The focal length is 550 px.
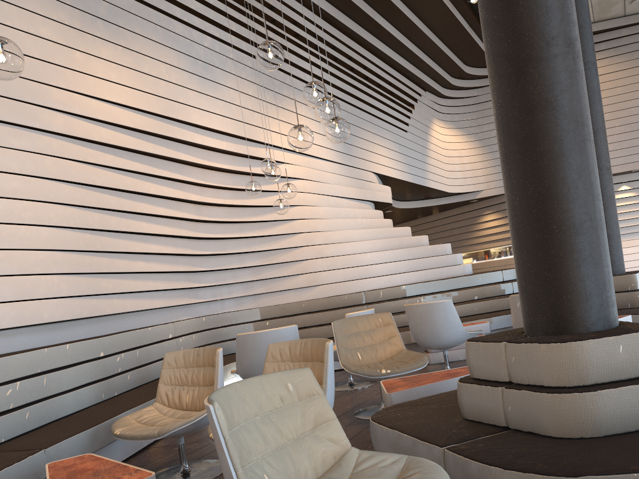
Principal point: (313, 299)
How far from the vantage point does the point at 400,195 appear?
12.8 m

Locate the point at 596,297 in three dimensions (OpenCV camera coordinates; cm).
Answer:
(114, -1, 221)

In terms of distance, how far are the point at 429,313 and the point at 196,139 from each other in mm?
2945

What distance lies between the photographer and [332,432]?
2026 millimetres

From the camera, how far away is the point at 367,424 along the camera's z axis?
13.3 ft

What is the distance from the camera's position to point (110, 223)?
4774 mm

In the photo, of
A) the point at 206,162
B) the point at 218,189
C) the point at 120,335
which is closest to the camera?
the point at 120,335

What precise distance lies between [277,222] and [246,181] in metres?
0.73

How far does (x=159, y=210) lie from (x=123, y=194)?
0.51m

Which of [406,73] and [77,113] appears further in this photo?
[406,73]

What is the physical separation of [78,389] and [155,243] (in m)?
1.76

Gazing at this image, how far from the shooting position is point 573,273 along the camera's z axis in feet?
7.26

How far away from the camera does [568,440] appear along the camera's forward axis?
203 centimetres

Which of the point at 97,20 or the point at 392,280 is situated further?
the point at 392,280

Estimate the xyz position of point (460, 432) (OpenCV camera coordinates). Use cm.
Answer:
(62, 57, 233)

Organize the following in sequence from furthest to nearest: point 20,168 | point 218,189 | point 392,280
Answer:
point 392,280, point 218,189, point 20,168

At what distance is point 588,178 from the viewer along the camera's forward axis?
222 cm

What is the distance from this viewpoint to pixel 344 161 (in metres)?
8.52

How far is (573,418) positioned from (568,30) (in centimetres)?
153

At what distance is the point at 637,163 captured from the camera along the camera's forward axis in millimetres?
12869

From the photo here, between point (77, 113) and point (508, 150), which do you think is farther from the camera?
point (77, 113)

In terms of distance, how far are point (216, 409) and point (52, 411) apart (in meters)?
2.80

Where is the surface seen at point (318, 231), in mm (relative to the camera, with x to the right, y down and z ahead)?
(74, -924, 7478)
